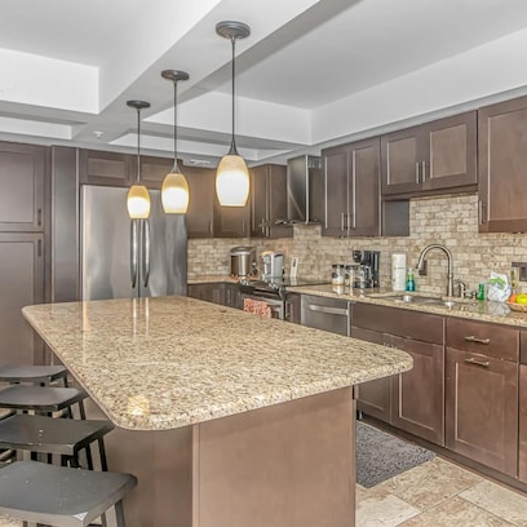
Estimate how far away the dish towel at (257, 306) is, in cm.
462.7
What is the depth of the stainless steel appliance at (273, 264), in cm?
530.9
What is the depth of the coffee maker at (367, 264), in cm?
437.9
